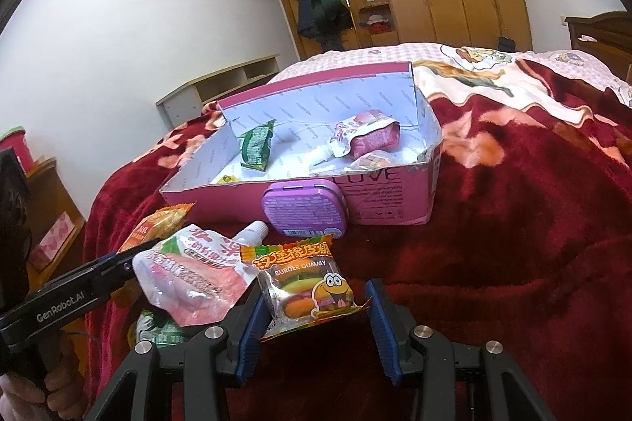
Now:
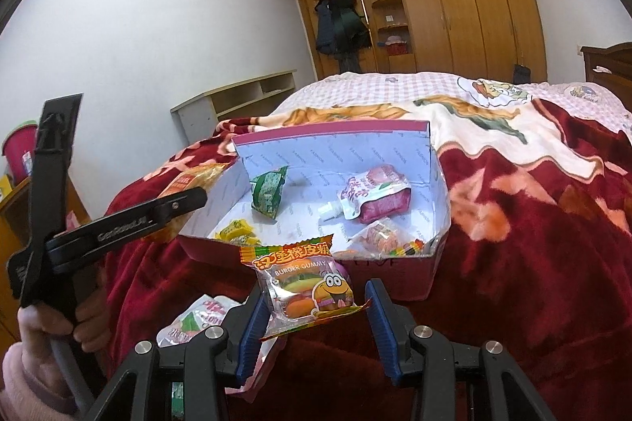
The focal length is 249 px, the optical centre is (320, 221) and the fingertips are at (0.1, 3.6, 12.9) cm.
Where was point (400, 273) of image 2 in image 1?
[397, 188]
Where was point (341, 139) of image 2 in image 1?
[325, 88]
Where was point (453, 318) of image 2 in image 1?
[457, 245]
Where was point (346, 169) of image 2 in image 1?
[333, 119]
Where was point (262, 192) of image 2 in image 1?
[251, 146]
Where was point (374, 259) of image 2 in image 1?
[368, 171]
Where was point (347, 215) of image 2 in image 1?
[337, 154]
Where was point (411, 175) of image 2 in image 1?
[399, 117]
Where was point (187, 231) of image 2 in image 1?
[176, 191]
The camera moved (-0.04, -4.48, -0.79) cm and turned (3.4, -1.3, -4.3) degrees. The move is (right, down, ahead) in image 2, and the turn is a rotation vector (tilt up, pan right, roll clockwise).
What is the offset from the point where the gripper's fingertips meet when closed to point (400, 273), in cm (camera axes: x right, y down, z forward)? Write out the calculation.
In image 1: (397, 188)
Lens distortion: too large to triangulate
Depth by eye ≈ 16.4 cm
Right of the camera ≈ 5.5 cm
Down from the camera ≈ 3.6 cm
Offset = (right, down, depth) - fingertips = (5.5, 3.6, 16.4) - (0.1, 3.6, 12.9) = (5.4, 0.0, 3.5) cm
Between the fingers? no
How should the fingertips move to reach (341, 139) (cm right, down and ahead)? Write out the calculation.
In image 1: (325, 88)
Lens distortion: too large to triangulate
Depth by eye ≈ 28.7 cm
Right of the camera ≈ 2.4 cm
Down from the camera ≈ -9.9 cm
Offset = (right, down, depth) - fingertips = (2.4, -9.9, 28.7) - (0.1, 3.6, 12.9) = (2.3, -13.5, 15.8) cm
Between the fingers? no
